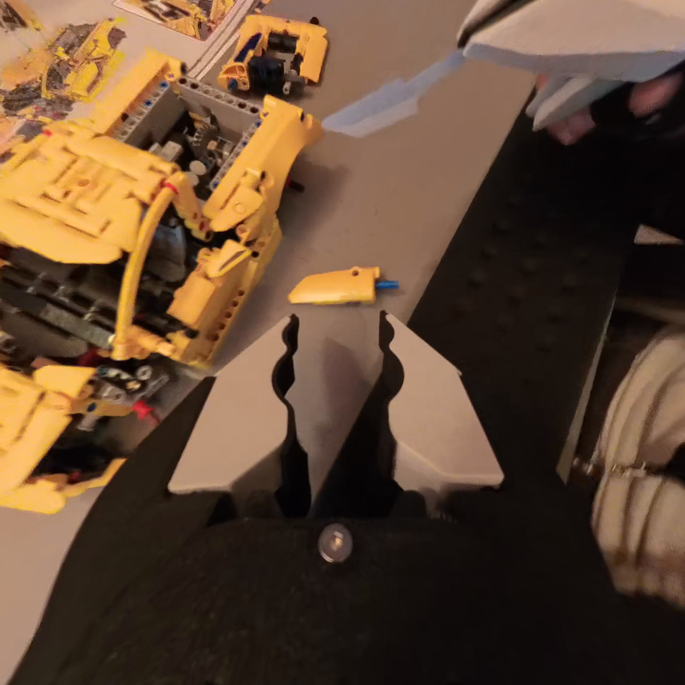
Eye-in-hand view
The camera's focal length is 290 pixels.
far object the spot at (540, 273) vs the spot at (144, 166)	The spot at (540, 273)
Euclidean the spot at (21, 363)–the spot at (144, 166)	11.4 centimeters
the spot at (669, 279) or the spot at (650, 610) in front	The spot at (650, 610)
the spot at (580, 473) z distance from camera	17.6 centimeters
